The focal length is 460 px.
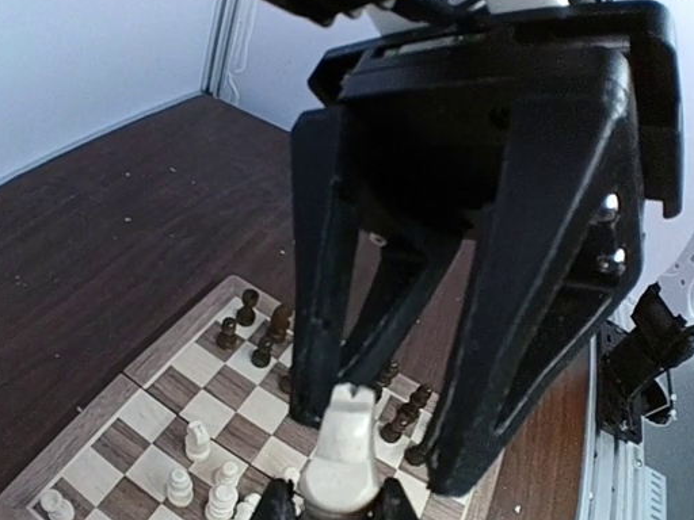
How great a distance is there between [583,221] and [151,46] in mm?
682

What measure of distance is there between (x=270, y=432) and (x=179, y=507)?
0.085 metres

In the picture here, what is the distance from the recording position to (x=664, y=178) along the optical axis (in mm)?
100

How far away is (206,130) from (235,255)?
0.268m

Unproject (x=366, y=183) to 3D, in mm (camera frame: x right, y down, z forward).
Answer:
(5, -19, 114)

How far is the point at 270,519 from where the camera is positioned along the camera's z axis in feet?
0.239

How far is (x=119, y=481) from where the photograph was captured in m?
0.242

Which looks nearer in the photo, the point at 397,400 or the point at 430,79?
the point at 430,79

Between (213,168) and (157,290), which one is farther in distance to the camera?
(213,168)

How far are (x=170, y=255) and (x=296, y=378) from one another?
1.215ft

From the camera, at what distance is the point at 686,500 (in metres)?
0.381

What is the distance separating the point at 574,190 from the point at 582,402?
0.482 m

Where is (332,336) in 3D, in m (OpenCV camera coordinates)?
(-0.003, 0.018, 0.106)

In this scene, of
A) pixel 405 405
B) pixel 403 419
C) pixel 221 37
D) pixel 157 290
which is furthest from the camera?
pixel 221 37

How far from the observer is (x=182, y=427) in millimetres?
285

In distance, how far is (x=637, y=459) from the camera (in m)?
0.410

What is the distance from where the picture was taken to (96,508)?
0.224 meters

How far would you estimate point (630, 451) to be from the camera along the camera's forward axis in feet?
1.371

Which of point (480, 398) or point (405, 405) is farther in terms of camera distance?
point (405, 405)

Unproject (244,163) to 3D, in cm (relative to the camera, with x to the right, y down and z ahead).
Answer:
(-13.7, -13.1, 59.6)

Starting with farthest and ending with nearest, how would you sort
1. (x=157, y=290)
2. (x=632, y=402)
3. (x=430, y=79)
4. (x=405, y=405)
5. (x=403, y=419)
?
(x=632, y=402) > (x=157, y=290) > (x=405, y=405) > (x=403, y=419) > (x=430, y=79)

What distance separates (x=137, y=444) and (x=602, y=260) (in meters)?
0.288

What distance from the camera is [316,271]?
0.104 m
